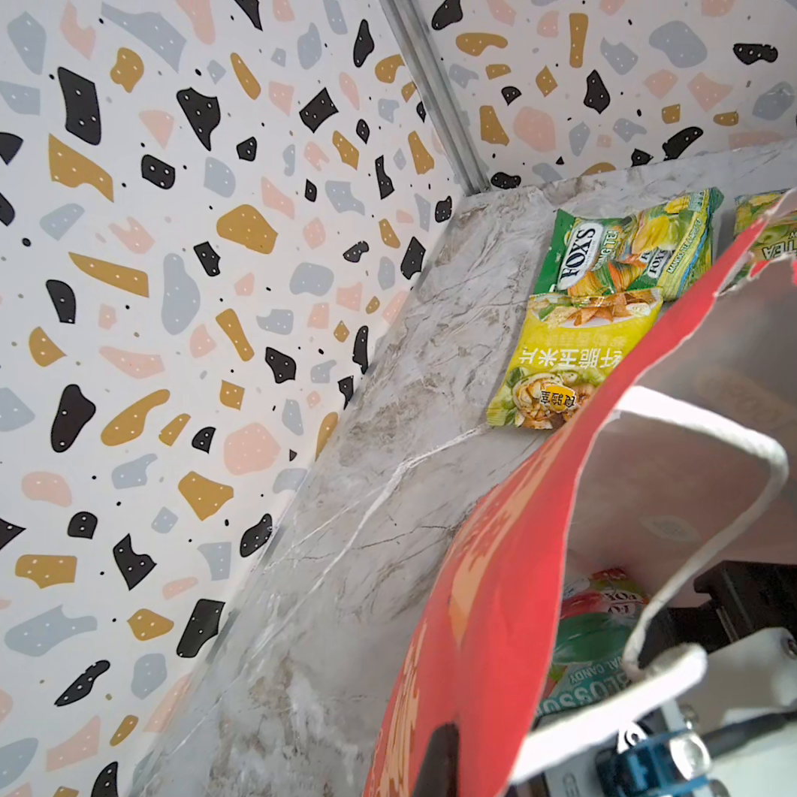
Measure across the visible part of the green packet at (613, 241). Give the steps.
True size ≈ 15.9 cm
Opposite edges: (552, 238), (711, 246)
Size in pixels = sqrt((711 - 552)^2 + (246 - 238)^2) = 159 px
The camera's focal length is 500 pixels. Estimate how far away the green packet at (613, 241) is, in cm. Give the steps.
Depth = focal length * true size / size in pixels = 500 * 15.9 / 159 = 50.0 cm
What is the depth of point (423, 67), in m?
0.64
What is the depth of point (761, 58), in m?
0.52
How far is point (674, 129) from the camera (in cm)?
60.5
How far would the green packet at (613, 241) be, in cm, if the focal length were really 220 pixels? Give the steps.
Depth = focal length * true size / size in pixels = 220 * 15.9 / 159 = 22.0 cm
